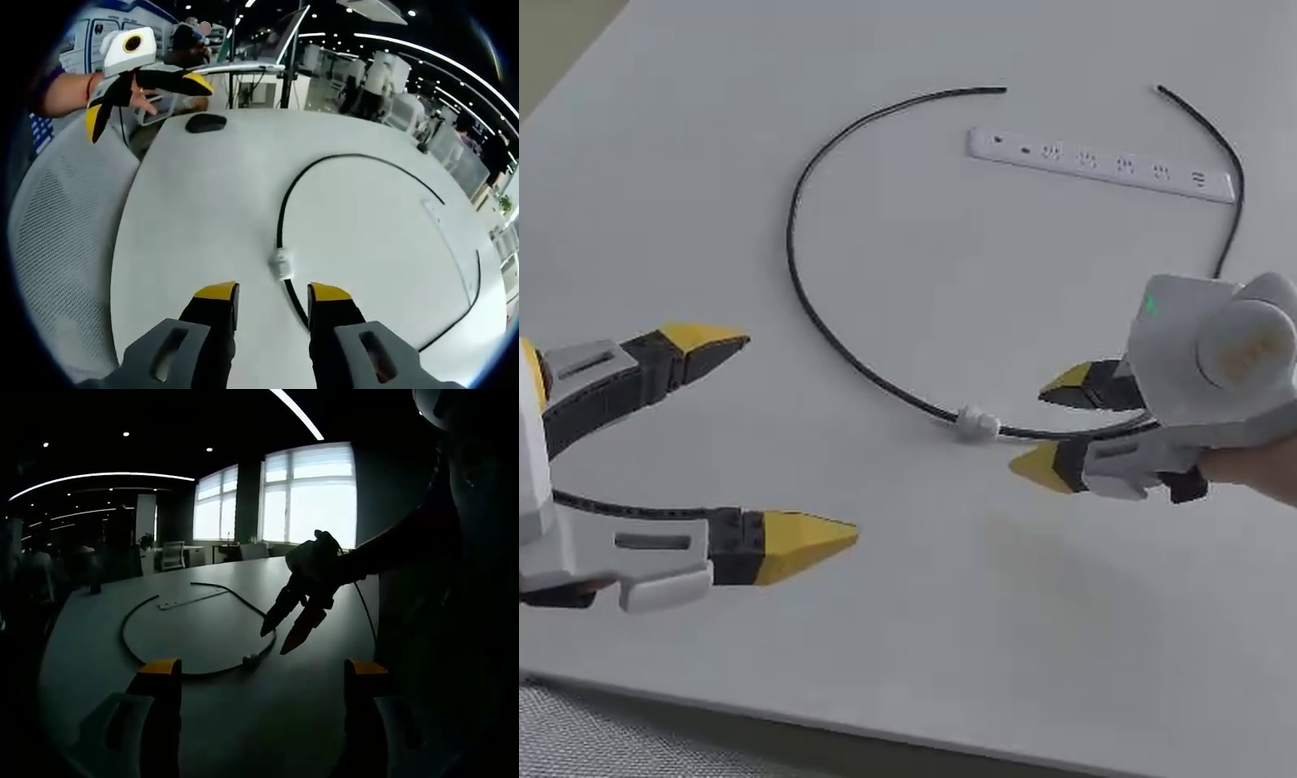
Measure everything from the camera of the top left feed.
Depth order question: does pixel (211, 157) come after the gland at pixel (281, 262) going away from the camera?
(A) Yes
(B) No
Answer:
A
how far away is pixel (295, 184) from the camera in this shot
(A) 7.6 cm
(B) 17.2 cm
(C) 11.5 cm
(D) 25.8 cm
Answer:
D
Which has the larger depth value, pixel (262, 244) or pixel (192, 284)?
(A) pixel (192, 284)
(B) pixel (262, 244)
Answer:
B
